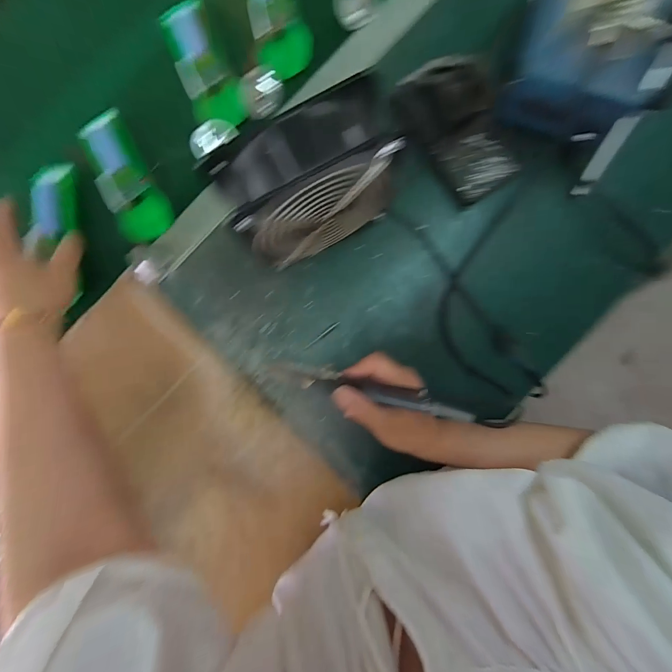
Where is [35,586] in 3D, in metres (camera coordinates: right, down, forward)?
(-0.181, 0.151, 0.190)

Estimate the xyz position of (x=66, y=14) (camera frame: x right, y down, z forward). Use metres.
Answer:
(-0.416, -0.496, 0.478)

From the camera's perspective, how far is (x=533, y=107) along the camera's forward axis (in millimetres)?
317

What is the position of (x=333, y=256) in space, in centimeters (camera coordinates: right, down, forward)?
(-0.3, -9.4, 36.4)

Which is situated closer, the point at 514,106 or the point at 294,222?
the point at 294,222

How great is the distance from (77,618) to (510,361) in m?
0.398

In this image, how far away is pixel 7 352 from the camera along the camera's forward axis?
25.5 cm

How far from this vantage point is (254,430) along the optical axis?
1.157ft

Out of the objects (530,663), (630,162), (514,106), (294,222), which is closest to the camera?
(530,663)

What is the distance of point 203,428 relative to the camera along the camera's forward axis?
35.9cm

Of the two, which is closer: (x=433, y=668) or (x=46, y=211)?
(x=433, y=668)

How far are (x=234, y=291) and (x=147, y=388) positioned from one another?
147 mm

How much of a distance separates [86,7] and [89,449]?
2.230ft

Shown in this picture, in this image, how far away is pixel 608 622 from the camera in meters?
0.139

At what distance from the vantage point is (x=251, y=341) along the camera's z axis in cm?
36.7

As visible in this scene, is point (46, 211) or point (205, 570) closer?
point (205, 570)

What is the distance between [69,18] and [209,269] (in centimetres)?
50.1

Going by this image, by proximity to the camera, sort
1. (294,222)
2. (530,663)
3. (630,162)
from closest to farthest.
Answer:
(530,663) < (294,222) < (630,162)

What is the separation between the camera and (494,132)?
0.345m

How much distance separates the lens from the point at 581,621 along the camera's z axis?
14.7 centimetres

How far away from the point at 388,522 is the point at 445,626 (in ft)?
0.305

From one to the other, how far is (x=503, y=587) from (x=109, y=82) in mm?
863

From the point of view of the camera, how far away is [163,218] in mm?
377
